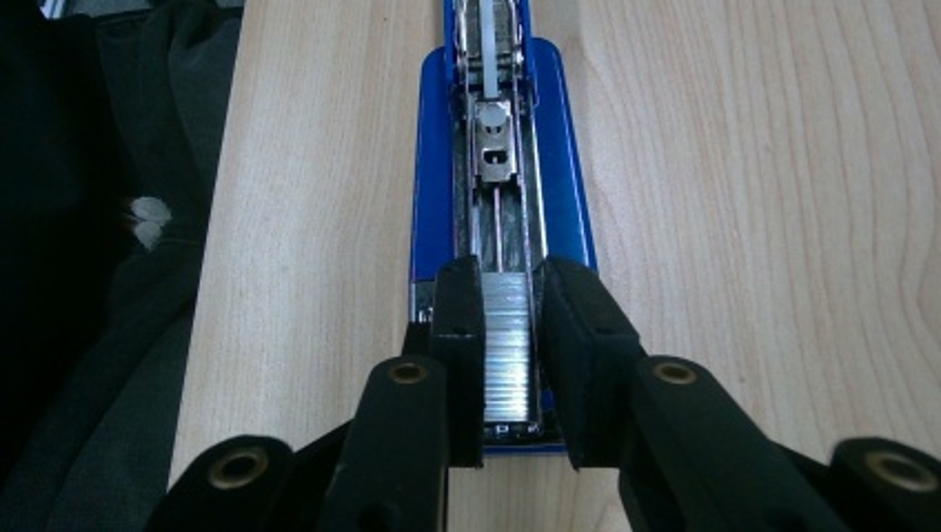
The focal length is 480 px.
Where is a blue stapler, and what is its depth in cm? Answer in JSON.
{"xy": [500, 211], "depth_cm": 13.1}
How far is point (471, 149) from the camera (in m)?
0.134
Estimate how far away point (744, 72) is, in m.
0.165
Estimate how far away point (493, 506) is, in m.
0.138
